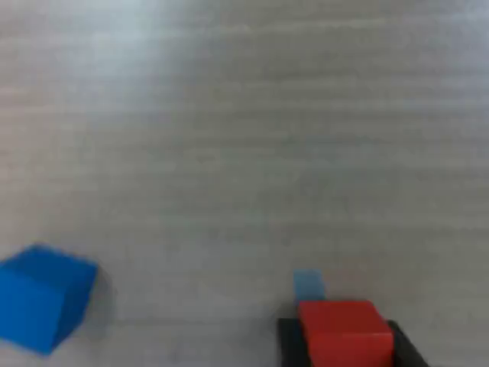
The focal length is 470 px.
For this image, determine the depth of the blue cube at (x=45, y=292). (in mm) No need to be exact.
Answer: 149
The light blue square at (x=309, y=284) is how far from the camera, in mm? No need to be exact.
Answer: 169
